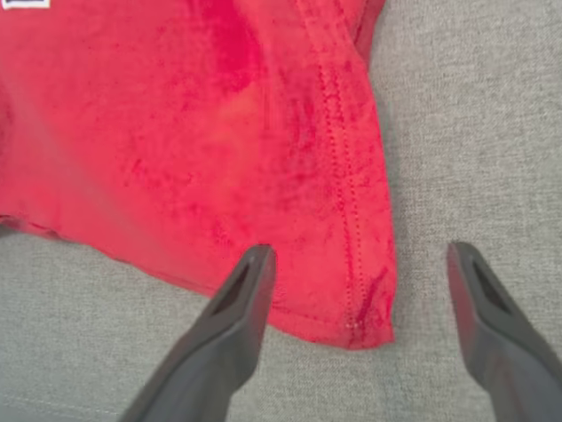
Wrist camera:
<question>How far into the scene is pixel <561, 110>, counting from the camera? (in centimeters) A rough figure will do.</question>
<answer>14 cm</answer>
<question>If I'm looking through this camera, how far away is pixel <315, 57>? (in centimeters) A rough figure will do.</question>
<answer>15 cm</answer>
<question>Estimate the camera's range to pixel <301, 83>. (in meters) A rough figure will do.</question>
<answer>0.15 m</answer>
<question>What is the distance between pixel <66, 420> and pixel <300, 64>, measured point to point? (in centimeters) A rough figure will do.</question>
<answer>23 cm</answer>
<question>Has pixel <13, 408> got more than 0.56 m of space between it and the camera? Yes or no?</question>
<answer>no</answer>
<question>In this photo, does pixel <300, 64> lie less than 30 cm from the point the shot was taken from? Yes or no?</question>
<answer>yes</answer>
